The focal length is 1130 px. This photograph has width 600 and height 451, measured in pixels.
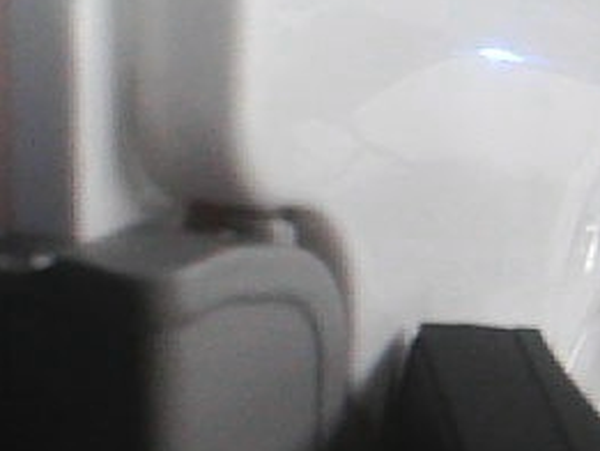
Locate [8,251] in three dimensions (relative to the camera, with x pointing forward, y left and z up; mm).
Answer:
(89, 23, -2)

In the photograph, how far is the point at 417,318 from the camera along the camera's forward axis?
0.394 feet

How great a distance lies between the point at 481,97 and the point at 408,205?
0.058 ft

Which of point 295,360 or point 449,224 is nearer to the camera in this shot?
point 295,360

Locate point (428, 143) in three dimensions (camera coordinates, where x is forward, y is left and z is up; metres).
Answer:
(0.118, -0.013, 0.008)

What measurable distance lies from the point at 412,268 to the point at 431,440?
24 millimetres

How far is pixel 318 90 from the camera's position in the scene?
10.3cm

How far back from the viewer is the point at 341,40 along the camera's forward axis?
10.4cm

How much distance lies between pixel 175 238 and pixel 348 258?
0.022 m

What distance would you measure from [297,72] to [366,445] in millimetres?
39

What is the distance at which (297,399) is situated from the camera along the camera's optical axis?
100 mm

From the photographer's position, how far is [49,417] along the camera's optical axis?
0.286 feet

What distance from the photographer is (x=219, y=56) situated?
0.309 ft

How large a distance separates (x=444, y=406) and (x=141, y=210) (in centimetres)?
3.0

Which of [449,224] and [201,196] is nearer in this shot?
[201,196]

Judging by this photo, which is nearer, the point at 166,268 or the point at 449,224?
the point at 166,268

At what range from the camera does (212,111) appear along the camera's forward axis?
9.6 centimetres

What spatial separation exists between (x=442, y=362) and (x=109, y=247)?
1.31 inches

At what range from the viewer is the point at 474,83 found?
12.4cm

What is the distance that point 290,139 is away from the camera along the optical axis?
10.1cm

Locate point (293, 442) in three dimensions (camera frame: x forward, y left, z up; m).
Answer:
(0.101, 0.001, -0.019)
